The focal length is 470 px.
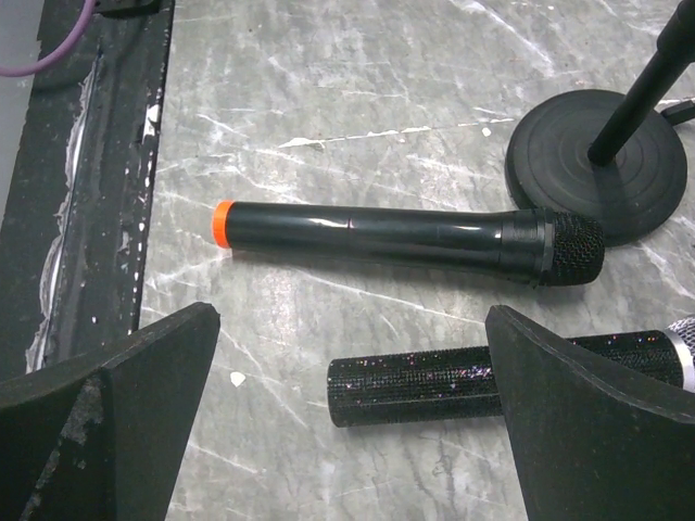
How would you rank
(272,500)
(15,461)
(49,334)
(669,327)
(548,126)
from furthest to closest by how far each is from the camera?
(49,334) → (548,126) → (272,500) → (669,327) → (15,461)

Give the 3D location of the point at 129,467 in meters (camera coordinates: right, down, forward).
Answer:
(-0.046, 0.044, 0.101)

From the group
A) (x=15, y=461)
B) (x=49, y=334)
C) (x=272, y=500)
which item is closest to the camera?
(x=15, y=461)

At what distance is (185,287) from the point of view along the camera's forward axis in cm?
33.5

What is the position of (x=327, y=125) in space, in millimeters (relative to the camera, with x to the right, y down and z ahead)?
(-15, -104, 362)

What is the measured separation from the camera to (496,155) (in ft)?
1.089

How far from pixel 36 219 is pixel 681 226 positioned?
46.2 cm

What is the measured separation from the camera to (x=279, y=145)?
1.190ft

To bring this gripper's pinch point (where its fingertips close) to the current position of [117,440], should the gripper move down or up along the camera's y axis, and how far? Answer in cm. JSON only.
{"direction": "down", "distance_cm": 1.8}

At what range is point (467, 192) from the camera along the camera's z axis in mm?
326

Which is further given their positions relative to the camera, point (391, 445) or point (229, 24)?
point (229, 24)

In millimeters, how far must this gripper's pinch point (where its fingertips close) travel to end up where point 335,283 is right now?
170

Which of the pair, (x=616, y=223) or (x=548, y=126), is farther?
(x=548, y=126)

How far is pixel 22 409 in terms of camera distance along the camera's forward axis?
71 mm

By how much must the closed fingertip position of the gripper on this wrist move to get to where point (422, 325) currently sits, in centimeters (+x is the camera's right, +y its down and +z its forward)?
(4.8, 2.3, 15.1)

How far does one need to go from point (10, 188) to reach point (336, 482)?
0.339 metres

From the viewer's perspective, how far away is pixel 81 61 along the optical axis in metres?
0.417

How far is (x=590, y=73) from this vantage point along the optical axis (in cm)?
34.3

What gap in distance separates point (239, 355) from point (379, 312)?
0.096 m

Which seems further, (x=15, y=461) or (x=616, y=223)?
(x=616, y=223)

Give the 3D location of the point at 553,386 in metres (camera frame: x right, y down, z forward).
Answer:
(0.043, 0.026, 0.096)

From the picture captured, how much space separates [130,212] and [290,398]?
0.189m

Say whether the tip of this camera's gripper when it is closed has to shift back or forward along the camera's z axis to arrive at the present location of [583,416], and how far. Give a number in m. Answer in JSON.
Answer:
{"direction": "back", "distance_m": 0.066}

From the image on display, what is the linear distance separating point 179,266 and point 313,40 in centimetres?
21.5

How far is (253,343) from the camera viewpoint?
0.314 metres

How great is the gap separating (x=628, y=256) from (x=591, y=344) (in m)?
0.083

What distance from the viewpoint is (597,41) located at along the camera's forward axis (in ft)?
1.152
